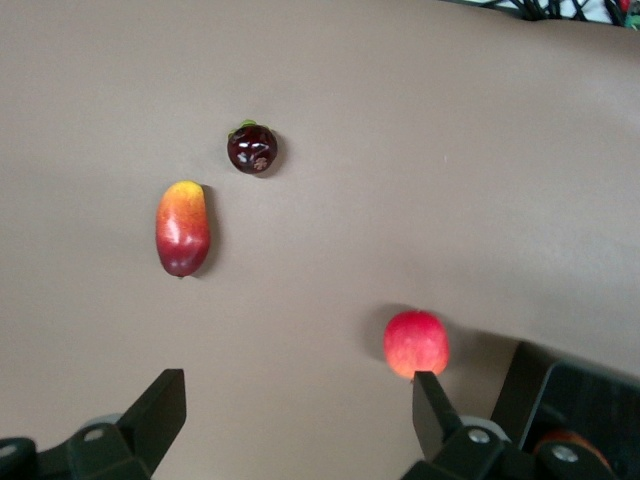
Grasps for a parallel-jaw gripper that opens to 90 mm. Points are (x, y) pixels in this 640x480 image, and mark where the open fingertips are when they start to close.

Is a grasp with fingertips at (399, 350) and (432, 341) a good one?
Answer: No

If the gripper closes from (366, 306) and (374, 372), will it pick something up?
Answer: No

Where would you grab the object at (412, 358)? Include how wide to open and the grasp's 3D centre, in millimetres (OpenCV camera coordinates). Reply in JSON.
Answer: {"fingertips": [[375, 346], [453, 334]], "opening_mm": 90, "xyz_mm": [105, 111, 446]}

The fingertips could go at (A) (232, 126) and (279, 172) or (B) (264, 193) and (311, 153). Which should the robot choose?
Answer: A

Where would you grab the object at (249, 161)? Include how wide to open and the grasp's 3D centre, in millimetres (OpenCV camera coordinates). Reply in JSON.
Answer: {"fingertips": [[240, 180], [273, 122]], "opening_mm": 83, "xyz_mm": [-83, -116, 484]}

